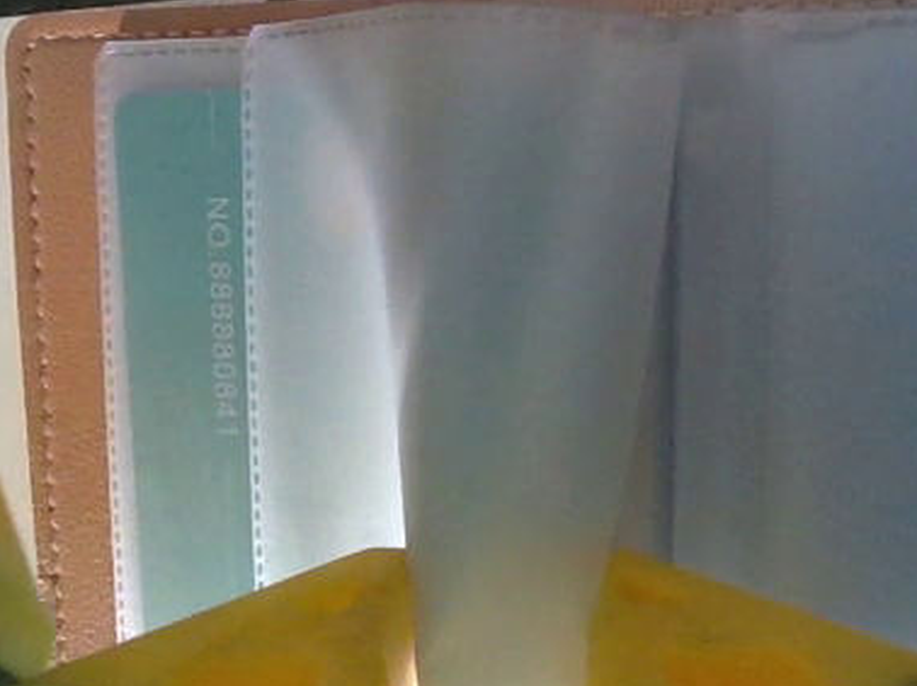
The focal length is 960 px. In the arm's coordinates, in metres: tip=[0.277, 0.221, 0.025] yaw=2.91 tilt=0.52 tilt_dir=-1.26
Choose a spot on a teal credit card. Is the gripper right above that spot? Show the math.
Teal credit card: at (175, 136)
Where the gripper would land: (503, 570)
Gap right in the picture ≈ -0.040 m
Gap up in the picture ≈ 0.047 m
Picture right, in the arm's axes = (cos(yaw), sin(yaw)) = (cos(2.91), sin(2.91)) = (-0.973, 0.230)
Picture up, in the arm's axes = (-sin(yaw), cos(yaw)) = (-0.230, -0.973)
Move = gap right × picture right + gap up × picture up = -0.040 × (-0.973, 0.230) + 0.047 × (-0.230, -0.973) = (0.028, -0.055) m
Target = tip + move = (0.277, 0.221) + (0.028, -0.055) = (0.305, 0.166) m
Length of the move = √(0.028² + (-0.055)²) = 0.062 m
Lined up (within 0.02 m)? 0.062 ≥ 0.02, so no
